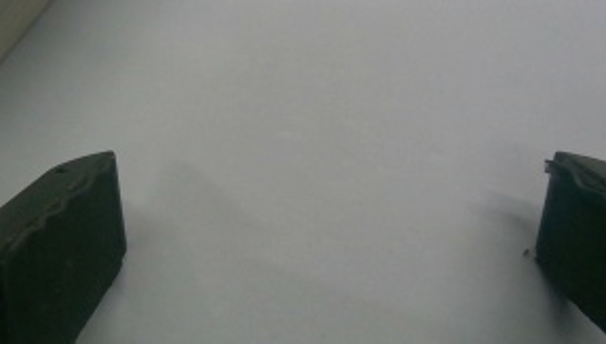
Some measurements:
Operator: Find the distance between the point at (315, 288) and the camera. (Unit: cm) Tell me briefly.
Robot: Seen from the camera, the point at (315, 288) lies at a depth of 9.7 cm.
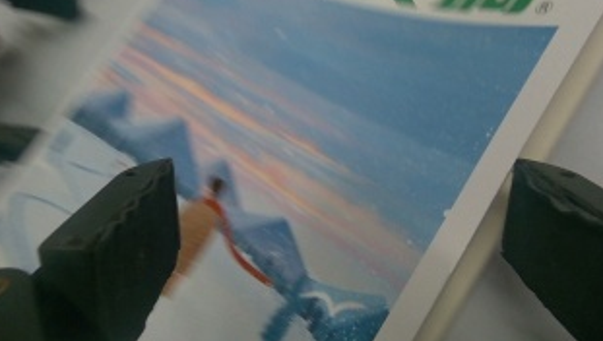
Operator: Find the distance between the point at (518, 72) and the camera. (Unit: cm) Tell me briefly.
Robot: Seen from the camera, the point at (518, 72) lies at a depth of 13.0 cm.
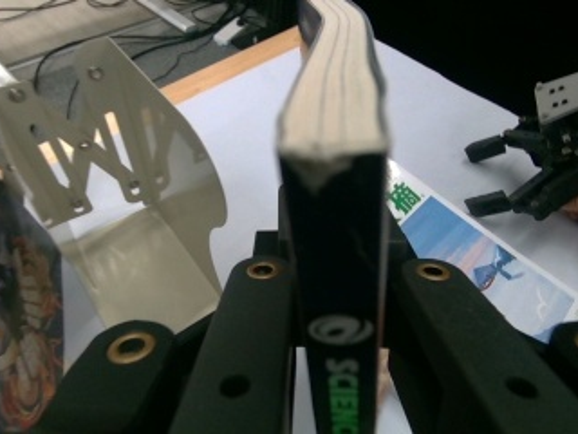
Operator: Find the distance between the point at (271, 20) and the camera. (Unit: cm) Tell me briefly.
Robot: Seen from the camera, the point at (271, 20) lies at a depth of 164.5 cm.
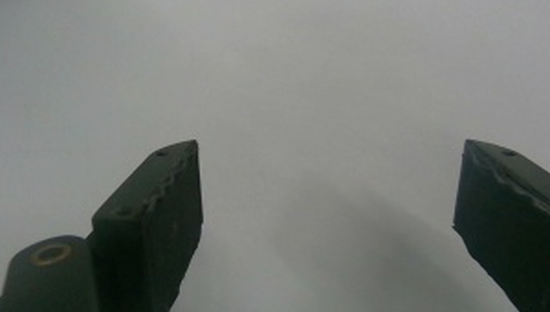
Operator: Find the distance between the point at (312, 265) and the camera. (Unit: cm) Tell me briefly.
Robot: Seen from the camera, the point at (312, 265) lies at a depth of 12.5 cm.
